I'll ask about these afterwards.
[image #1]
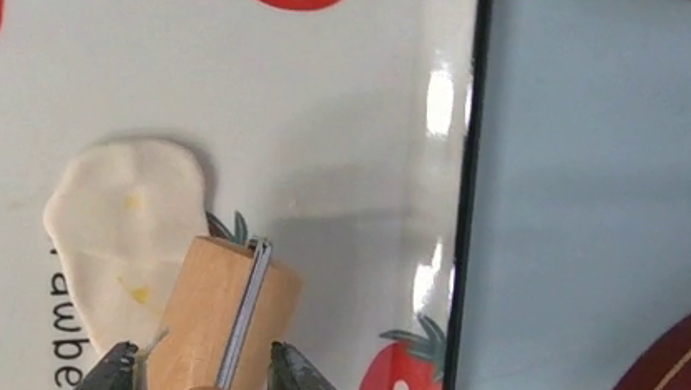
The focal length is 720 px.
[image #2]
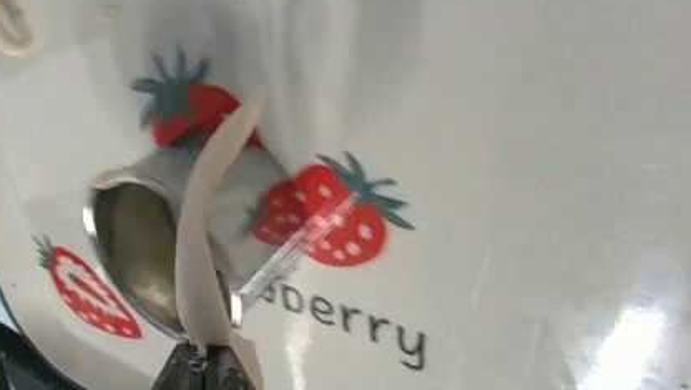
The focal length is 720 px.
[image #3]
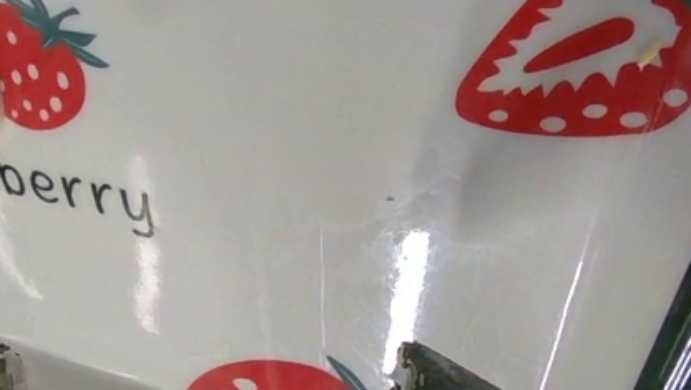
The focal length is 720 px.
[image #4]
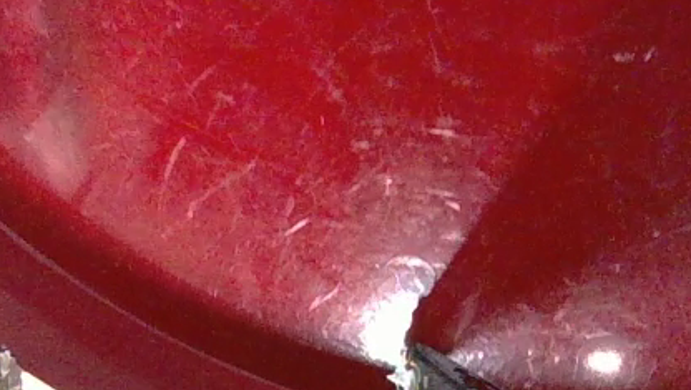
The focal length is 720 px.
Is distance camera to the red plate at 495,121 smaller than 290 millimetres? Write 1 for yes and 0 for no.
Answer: 1
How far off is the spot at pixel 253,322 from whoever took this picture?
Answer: 156 millimetres
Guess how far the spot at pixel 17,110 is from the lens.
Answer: 138 millimetres
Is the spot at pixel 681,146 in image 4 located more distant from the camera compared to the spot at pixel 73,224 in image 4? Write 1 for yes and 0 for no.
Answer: 0
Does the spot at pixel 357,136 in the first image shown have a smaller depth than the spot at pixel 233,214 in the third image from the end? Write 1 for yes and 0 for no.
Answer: 0
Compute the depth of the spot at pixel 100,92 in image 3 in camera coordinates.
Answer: 165 millimetres
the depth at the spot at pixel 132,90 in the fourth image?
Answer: 130 millimetres
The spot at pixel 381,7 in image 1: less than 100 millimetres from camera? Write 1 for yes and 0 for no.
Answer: 0
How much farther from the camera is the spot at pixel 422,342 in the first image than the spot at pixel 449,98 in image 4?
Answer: 197 millimetres
